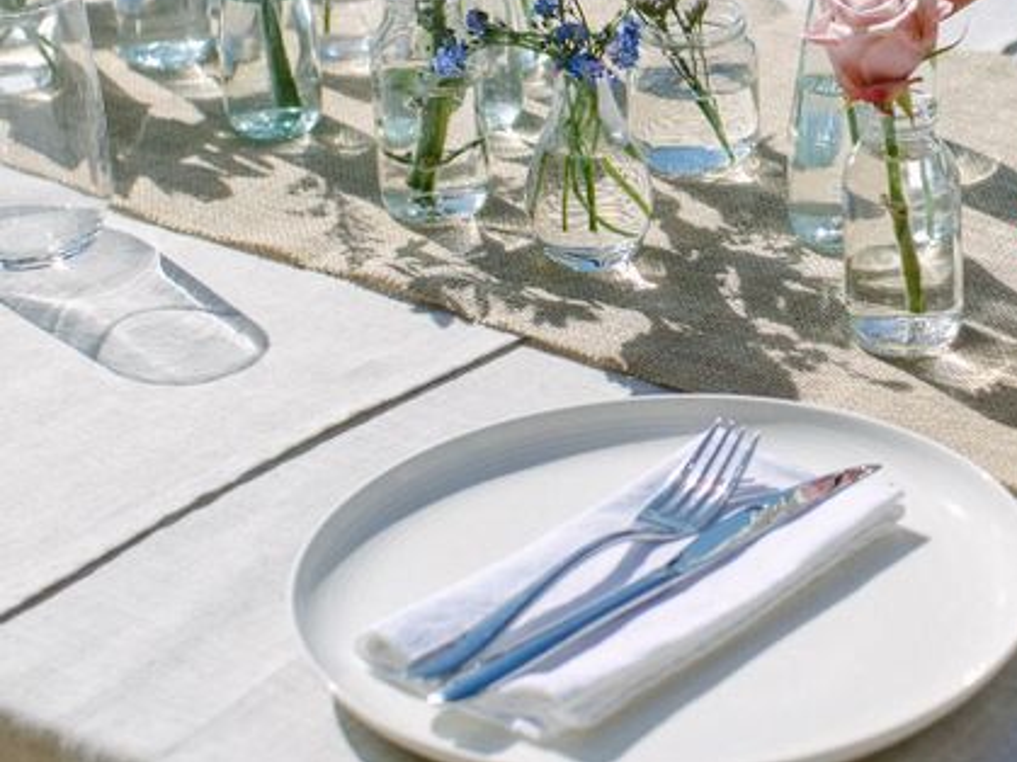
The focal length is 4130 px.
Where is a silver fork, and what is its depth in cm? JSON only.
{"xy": [644, 527], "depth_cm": 157.1}
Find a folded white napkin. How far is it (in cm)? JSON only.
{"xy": [649, 629], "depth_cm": 151.1}
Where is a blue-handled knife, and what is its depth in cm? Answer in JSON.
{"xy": [656, 583], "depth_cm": 154.1}
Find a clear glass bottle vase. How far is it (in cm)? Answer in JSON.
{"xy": [816, 141], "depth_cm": 184.2}
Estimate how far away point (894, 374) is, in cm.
173.4
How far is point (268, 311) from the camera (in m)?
1.78
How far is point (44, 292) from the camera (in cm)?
179.4
